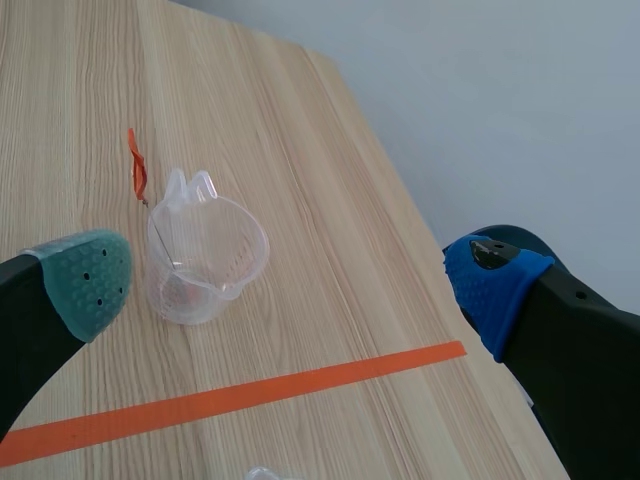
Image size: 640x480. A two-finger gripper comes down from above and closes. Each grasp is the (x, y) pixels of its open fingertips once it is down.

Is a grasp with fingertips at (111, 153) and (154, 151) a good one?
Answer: Yes

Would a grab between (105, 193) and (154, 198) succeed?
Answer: No

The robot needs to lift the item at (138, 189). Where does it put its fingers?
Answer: [[121, 165], [154, 168]]

